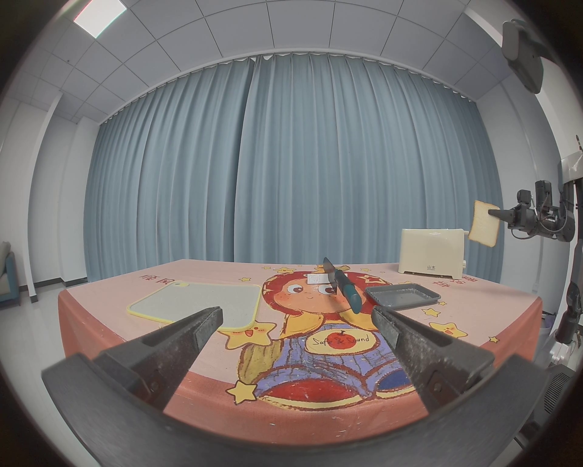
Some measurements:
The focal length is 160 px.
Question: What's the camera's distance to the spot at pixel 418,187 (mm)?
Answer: About 1115 millimetres.

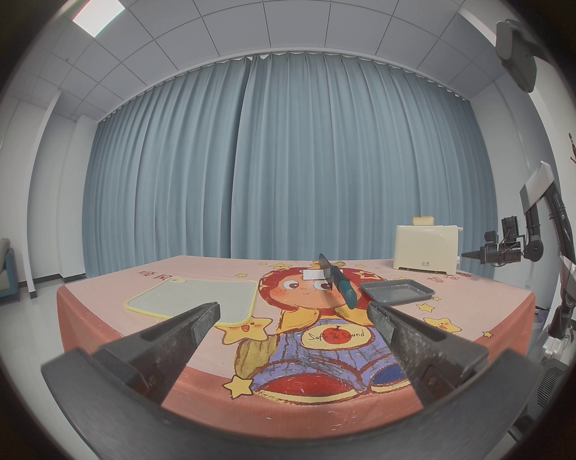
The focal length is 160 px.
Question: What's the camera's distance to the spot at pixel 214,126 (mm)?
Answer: About 1190 millimetres.

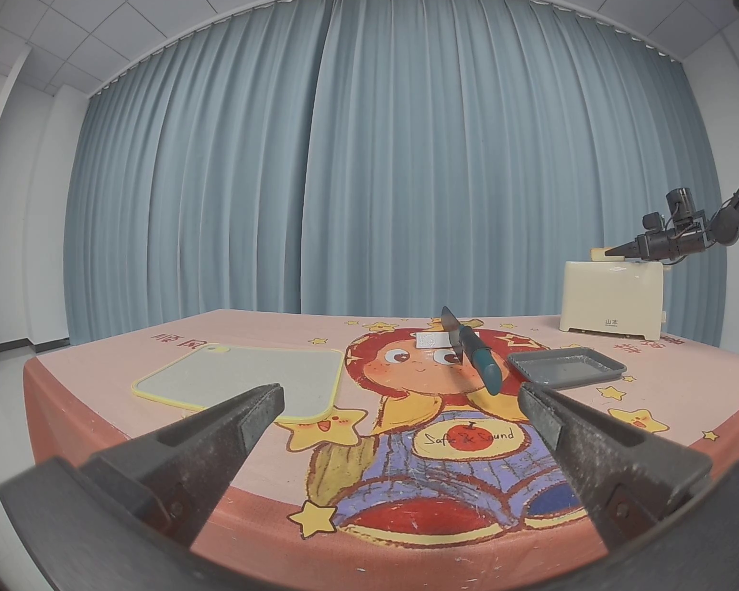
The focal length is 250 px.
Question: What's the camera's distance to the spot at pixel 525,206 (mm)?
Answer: About 1038 millimetres.

